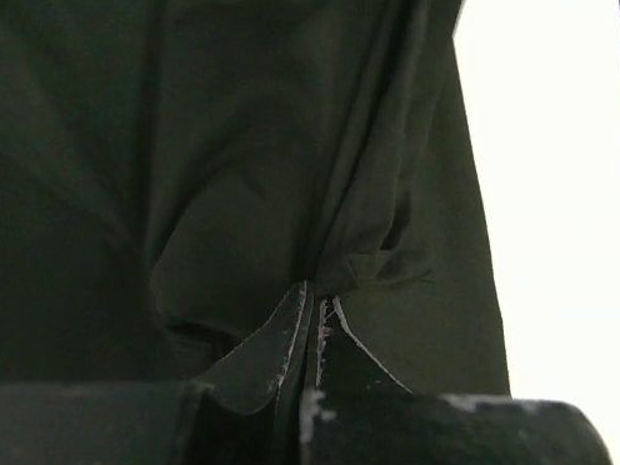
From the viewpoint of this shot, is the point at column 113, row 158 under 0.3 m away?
Yes.
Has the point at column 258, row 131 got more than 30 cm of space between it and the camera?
No.
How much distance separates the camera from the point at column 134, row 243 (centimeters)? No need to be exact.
About 18 cm from the camera.
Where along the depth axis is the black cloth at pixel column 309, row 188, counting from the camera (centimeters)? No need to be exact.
The camera is 19 cm from the black cloth at pixel column 309, row 188.
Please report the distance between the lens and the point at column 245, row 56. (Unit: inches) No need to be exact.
Estimated at 7 in.
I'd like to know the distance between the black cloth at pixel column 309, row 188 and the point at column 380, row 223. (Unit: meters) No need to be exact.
It comes to 0.03 m.
